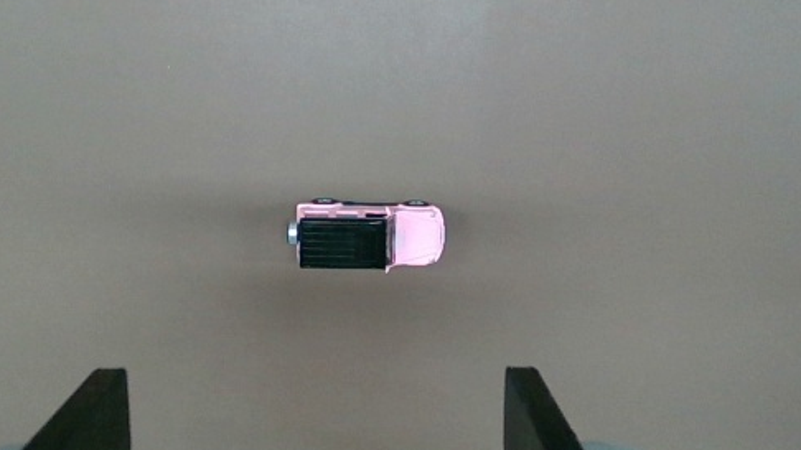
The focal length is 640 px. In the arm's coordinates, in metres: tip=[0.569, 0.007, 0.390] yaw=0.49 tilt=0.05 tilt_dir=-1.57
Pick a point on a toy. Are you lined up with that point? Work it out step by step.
Toy: at (368, 238)
Going straight down, the gripper lands at: (357, 150)
Offset right in the image ≈ 0.009 m
Offset up in the image ≈ -0.064 m
Image right, in the arm's axes = (cos(yaw), sin(yaw)) = (cos(0.49), sin(0.49)) = (0.882, 0.471)
Image up, in the arm's axes = (-sin(yaw), cos(yaw)) = (-0.471, 0.882)
Move = offset right × image right + offset up × image up = 0.009 × (0.882, 0.471) + (-0.064) × (-0.471, 0.882) = (0.038, -0.052) m
Goal = tip + move = (0.569, 0.007) + (0.038, -0.052) = (0.607, -0.045) m
Length of the move = √(0.038² + (-0.052)²) = 0.064 m
Lined up (within 0.02 m)? 0.064 ≥ 0.02, so no
